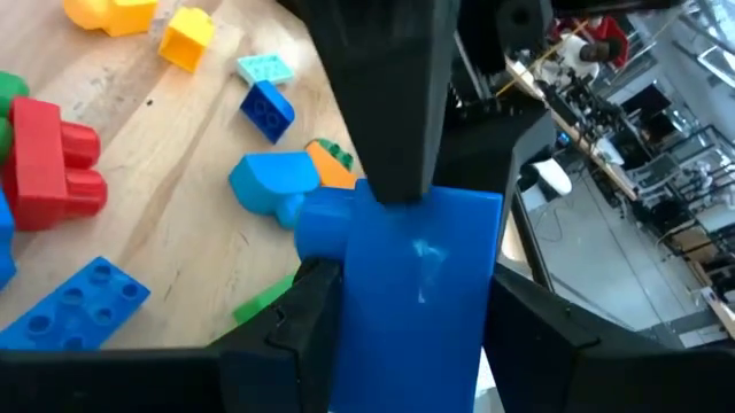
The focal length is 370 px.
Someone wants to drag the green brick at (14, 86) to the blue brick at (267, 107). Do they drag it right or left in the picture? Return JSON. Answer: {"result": "right"}
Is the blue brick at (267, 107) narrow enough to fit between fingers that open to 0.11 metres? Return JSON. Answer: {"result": true}
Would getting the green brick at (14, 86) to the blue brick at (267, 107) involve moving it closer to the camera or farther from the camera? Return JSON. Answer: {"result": "farther"}
